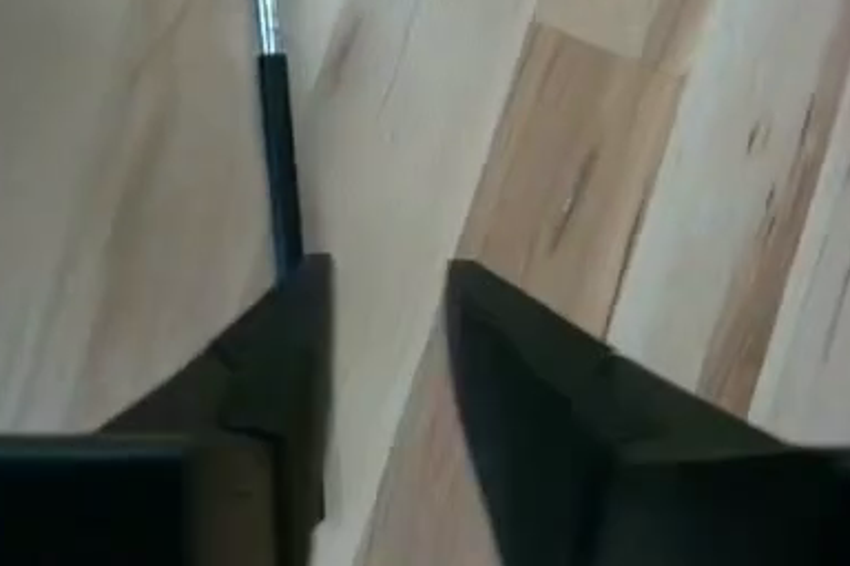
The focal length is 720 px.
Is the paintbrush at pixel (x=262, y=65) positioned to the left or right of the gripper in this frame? left
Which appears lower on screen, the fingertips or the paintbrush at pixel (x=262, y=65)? the fingertips
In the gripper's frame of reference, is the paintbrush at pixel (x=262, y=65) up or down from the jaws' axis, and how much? up: 25 mm
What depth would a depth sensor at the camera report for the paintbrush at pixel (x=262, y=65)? 159 mm
